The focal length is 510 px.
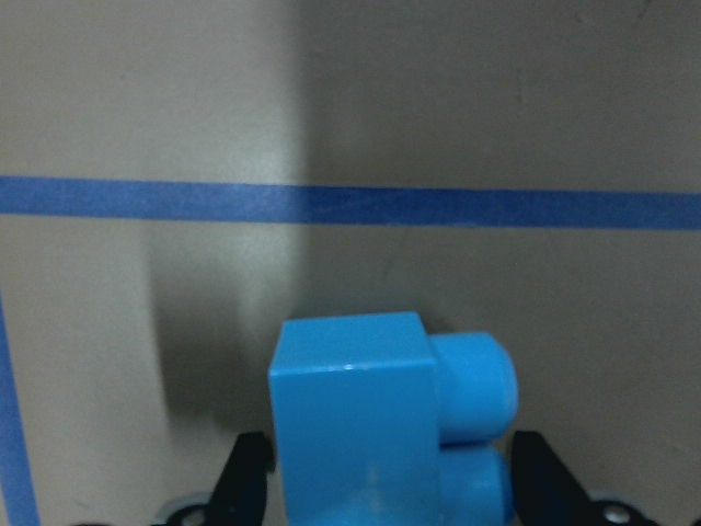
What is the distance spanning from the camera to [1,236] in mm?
134

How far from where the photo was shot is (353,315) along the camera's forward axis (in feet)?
0.464

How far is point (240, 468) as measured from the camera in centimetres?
13.1

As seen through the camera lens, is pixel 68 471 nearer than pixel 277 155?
No

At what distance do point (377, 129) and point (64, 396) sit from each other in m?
0.116

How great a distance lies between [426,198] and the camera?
13.3 centimetres

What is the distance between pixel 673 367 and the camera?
14.8cm

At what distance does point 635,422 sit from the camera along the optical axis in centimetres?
15.3

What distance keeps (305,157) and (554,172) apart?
0.065 m

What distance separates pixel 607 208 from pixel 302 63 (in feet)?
0.287

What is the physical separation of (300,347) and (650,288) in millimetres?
98

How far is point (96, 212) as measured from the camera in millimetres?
132

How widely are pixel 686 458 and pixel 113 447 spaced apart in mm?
175

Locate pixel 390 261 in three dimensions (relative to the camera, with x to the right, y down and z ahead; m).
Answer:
(0.010, -0.001, 0.137)

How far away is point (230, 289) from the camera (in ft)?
0.455

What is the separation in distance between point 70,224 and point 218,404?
64mm

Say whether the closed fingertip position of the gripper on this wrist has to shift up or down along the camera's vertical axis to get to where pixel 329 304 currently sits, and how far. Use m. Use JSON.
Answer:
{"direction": "up", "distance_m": 0.047}

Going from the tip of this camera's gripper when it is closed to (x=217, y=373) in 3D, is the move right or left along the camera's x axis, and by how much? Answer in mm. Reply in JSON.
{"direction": "left", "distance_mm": 51}

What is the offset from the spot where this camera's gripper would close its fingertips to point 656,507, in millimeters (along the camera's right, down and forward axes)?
(84, 20, 1)

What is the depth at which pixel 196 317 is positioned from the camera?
0.461 ft

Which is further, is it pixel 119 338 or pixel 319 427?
pixel 119 338

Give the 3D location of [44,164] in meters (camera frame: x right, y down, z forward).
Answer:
(-0.078, -0.025, 0.129)

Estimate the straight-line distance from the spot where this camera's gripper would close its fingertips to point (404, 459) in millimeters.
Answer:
45

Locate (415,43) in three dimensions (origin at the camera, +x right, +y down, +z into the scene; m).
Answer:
(0.015, -0.054, 0.123)
